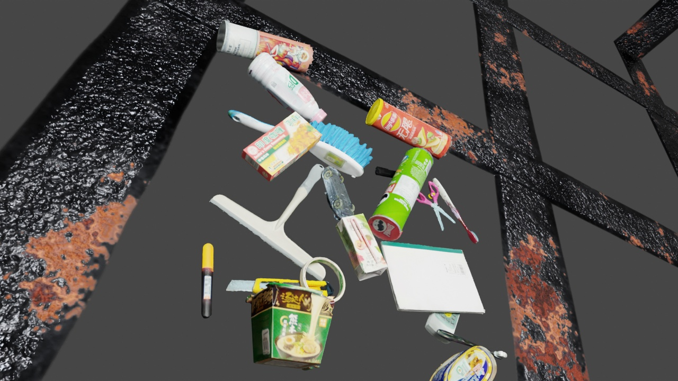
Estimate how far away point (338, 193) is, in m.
0.97
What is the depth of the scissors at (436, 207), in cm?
113.7
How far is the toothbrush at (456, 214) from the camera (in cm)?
116.5
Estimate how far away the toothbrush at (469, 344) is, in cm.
93.6
